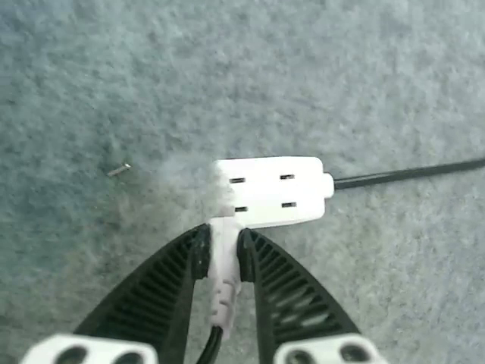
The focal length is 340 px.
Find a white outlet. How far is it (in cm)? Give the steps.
Location: (276, 191)
Edges: (229, 194), (333, 189)
Apparent size = √((333 - 229)² + (194 - 189)²) = 104 px
Real size ≈ 4.9 cm
Distance = focal length × real size / apparent size = 340 × 4.9 / 104 = 16.0 cm
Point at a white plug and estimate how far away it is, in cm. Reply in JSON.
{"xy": [224, 280], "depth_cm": 12.3}
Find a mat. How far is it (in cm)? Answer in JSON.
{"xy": [378, 76], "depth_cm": 17.3}
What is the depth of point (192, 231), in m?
0.13
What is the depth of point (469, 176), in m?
0.20
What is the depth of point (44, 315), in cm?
14.7
